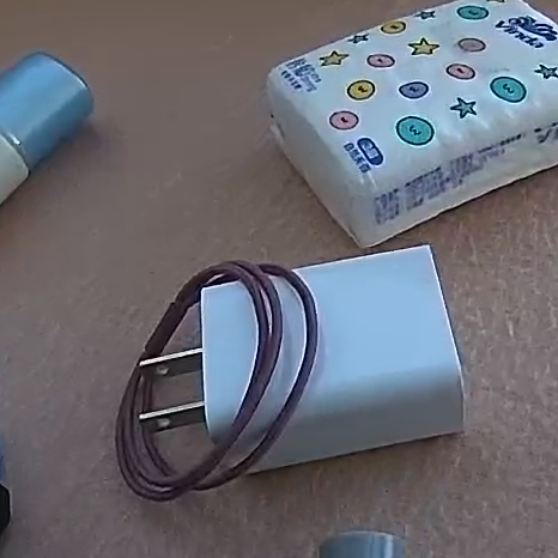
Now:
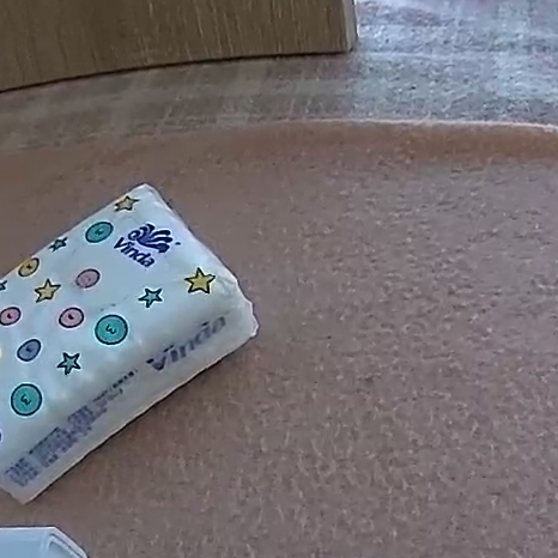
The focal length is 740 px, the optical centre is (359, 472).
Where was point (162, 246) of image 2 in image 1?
[547, 35]
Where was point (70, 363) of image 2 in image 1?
[465, 108]
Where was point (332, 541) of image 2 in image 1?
out of view
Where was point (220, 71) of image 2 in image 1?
out of view
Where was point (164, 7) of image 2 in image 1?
out of view
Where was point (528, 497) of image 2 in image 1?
out of view
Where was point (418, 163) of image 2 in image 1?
out of view
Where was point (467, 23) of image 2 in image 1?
out of view
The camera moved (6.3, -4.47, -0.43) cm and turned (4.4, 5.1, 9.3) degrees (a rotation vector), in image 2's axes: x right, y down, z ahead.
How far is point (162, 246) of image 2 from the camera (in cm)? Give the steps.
Match in image 1: (547, 35)
Lens distortion: too large to triangulate
Depth by eye: about 16.9 cm
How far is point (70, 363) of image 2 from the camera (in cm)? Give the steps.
Match in image 1: (465, 108)
Lens distortion: too large to triangulate
Depth by eye: about 15.6 cm
